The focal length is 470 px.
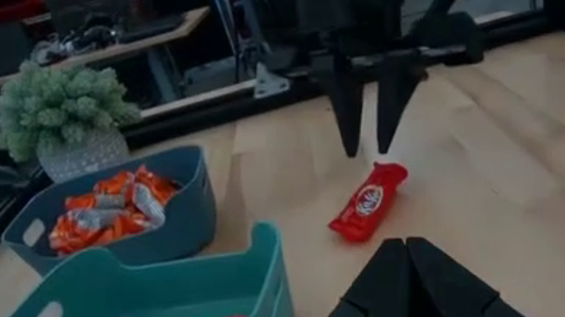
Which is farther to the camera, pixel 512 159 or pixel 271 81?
pixel 271 81

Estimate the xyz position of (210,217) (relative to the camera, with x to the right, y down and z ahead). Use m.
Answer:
(-0.058, 0.050, 0.407)

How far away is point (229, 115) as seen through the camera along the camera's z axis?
0.666m

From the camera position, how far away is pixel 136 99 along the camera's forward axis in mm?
2670

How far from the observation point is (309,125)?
0.574 meters

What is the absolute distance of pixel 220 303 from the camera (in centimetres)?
32.1

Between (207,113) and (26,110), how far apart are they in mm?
210

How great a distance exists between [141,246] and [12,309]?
0.412ft

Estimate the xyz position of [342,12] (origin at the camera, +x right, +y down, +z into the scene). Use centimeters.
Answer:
(4.5, -10.6, 34.3)

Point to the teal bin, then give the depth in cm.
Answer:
(136,307), 33.9 cm

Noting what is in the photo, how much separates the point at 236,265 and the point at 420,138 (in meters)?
0.239

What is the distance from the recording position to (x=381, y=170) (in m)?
0.385

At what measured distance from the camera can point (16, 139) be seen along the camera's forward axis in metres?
0.551

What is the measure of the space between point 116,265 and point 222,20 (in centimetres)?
323.8

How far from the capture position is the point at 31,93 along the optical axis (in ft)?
1.808

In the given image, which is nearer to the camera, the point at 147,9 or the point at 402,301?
the point at 402,301

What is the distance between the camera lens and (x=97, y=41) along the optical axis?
236.7 centimetres

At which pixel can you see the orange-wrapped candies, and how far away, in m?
(106, 206), 0.415 m
